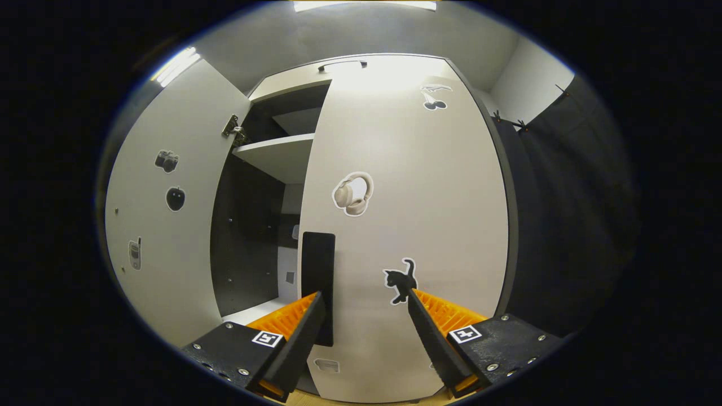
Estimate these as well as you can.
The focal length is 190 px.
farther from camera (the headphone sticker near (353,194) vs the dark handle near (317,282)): the headphone sticker
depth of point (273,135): 18.8 inches
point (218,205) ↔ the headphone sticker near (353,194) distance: 12.6 inches
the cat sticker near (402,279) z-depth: 7.1 inches
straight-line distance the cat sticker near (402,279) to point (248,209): 16.9 inches
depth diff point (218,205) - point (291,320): 8.2 inches
